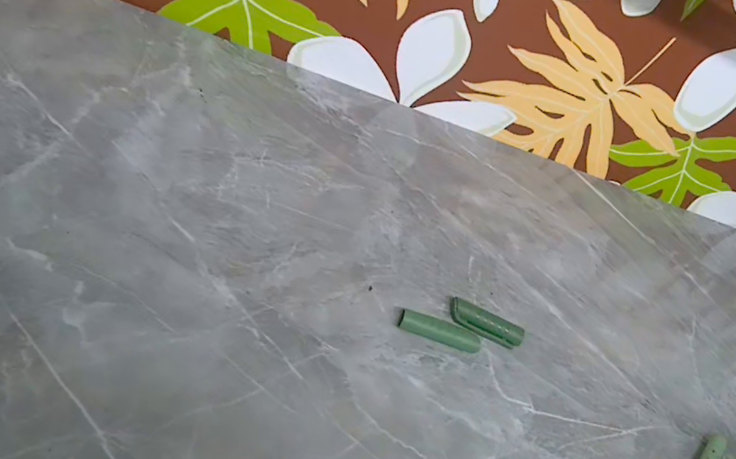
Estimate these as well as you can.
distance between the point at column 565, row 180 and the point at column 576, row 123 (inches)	2.3
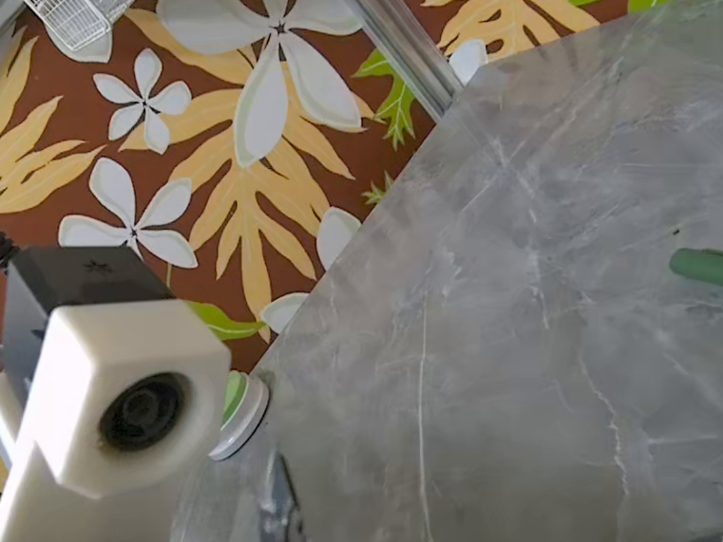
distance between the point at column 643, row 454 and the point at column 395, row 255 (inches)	13.2
